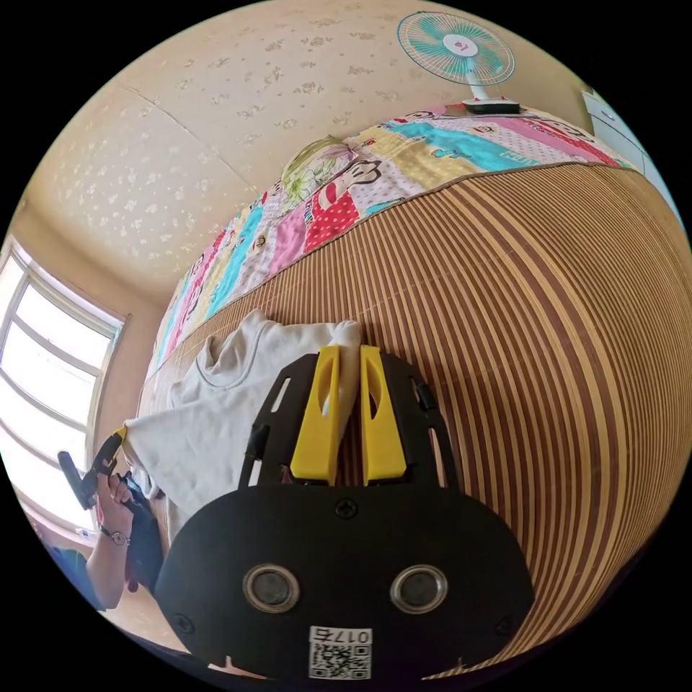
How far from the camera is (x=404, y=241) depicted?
0.196m

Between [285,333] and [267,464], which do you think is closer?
[267,464]

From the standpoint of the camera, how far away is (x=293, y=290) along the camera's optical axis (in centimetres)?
27.2

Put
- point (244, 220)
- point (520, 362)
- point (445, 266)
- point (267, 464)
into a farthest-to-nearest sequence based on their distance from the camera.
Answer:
point (244, 220) → point (445, 266) → point (520, 362) → point (267, 464)

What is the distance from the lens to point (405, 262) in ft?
0.609

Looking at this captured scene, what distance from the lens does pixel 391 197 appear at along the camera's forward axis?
25.0 cm

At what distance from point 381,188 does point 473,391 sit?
1.138 ft

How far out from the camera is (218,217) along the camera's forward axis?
0.836 metres

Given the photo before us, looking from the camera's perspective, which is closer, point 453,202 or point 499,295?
point 499,295

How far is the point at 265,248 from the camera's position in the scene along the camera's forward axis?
448mm

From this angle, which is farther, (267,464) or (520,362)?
(520,362)

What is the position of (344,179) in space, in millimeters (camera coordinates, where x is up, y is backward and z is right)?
(403, -365, -5)

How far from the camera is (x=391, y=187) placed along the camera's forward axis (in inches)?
10.32

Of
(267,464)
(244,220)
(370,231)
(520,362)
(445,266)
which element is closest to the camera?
(267,464)

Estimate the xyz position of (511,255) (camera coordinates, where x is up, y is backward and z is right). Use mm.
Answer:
(85, -127, 142)

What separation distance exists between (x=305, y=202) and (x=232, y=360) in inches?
17.82

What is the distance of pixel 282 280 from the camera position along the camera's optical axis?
305 millimetres

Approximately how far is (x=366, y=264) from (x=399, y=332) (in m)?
0.103

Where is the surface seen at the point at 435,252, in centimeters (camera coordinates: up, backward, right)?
(9.9, -17.2, 8.7)

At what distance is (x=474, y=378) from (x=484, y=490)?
0.074 m

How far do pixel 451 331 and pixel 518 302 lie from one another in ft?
0.197

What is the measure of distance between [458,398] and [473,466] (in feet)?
0.151

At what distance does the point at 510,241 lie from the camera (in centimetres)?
12.9
